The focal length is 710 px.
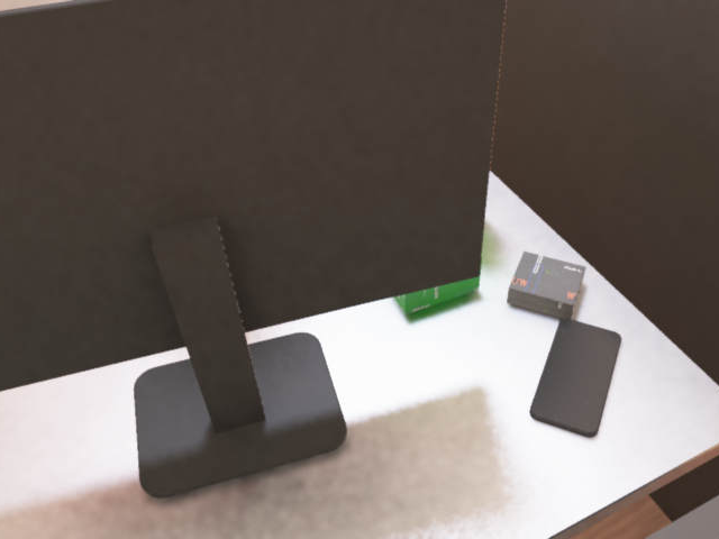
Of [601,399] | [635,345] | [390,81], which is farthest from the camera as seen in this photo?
[635,345]

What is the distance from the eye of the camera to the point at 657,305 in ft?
4.564

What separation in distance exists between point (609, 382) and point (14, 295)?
0.610 metres

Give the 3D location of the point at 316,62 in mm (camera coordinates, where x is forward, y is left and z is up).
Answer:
(540, 33, 157)

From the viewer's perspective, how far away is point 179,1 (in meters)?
0.483

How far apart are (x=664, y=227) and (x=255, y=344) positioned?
83.3 cm

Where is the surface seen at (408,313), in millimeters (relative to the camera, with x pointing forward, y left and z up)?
(894, -62, -56)

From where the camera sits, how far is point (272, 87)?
54.4cm

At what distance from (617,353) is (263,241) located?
44.4 centimetres

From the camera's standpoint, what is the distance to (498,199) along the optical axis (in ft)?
3.439

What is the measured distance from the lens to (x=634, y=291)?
1444 mm

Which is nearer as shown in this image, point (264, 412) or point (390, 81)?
point (390, 81)

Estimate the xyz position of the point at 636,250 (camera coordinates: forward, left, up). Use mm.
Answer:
(1394, -548, 37)

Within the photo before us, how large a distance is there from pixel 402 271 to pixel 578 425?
0.255m

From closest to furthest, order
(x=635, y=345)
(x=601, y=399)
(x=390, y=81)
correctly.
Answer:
(x=390, y=81) < (x=601, y=399) < (x=635, y=345)

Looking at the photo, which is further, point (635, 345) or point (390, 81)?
point (635, 345)

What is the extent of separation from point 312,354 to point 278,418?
9.4 centimetres

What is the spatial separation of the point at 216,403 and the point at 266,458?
0.078 metres

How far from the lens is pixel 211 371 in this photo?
2.301 feet

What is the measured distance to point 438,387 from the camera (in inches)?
31.91

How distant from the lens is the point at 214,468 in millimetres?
741

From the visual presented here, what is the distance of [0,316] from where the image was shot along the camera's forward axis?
24.41 inches
